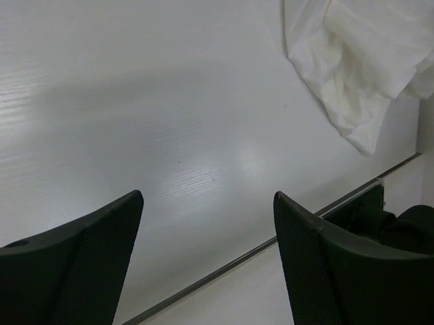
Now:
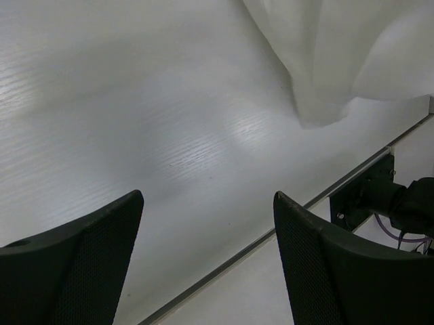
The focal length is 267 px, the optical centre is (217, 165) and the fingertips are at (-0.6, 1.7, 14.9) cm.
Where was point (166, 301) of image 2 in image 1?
[159, 304]
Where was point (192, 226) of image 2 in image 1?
[190, 235]
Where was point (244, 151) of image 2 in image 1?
[245, 173]
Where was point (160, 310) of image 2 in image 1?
[151, 309]
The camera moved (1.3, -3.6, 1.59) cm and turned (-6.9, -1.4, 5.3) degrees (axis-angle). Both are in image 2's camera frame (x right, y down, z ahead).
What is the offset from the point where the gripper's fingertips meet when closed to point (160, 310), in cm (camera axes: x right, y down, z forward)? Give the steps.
Same point in image 1: (151, 309)
Lens distortion: small
Corrected for the turn = (151, 309) rotated by (6.9, 1.4, -5.3) degrees = (173, 274)
Parallax in y = 274 - 310 = -36 px
Pixels from centre = 274 - 165 = 109 px
Depth = (focal length * move down - pixels from centre * move ahead) / parallax = (267 * (-3.6) - 109 * 1.59) / (-36) = (-961.2 - 173.31) / (-36) = -1134.51 / (-36) = 31.5 cm
Right of the camera ≈ -6.7 cm
Down from the camera ≈ 17.4 cm
Offset = (right, down, depth) - fingertips = (-6.7, 17.4, 31.5) - (-0.6, 1.7, 14.9) = (-6.1, 15.7, 16.6) cm
Would closing now pinch that exact spot? no
